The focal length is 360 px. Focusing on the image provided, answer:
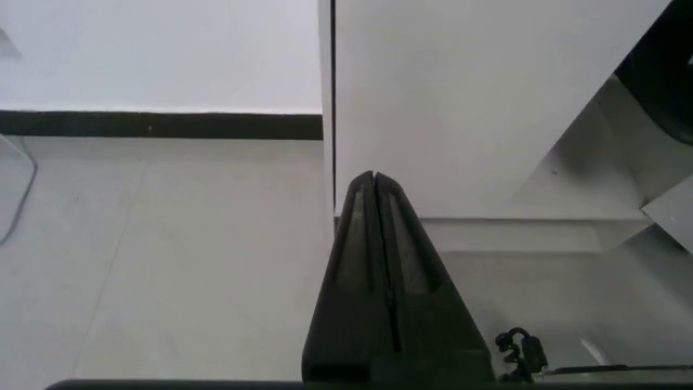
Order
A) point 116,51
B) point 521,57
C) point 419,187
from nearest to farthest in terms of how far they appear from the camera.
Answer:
point 521,57 → point 419,187 → point 116,51

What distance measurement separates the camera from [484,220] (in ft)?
2.280

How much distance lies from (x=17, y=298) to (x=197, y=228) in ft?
1.024

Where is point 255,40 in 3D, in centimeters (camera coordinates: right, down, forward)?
(-15.6, -28.4, 62.0)

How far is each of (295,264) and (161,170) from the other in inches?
14.20

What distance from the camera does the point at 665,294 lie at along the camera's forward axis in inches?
26.27

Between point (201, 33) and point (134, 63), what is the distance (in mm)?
154

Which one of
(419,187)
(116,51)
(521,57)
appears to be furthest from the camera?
(116,51)

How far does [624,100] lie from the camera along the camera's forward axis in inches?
24.40

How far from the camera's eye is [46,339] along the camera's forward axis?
1.899ft

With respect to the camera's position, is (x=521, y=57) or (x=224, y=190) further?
(x=224, y=190)

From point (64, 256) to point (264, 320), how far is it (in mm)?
397

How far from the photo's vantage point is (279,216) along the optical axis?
71.3 centimetres

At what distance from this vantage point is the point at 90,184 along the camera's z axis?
72.8 centimetres

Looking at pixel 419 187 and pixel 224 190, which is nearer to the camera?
pixel 419 187

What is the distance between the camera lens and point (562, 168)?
60.8 centimetres

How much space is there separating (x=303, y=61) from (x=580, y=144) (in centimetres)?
52.7

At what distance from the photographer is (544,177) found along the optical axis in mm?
599

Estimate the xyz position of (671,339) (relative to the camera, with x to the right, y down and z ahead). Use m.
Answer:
(0.586, 0.245, 0.624)

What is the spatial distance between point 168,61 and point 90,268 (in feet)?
1.329

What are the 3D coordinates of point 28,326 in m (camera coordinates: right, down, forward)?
(-0.525, 0.208, 0.588)

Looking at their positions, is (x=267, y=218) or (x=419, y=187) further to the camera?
(x=267, y=218)

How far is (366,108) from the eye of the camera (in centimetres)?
37.4
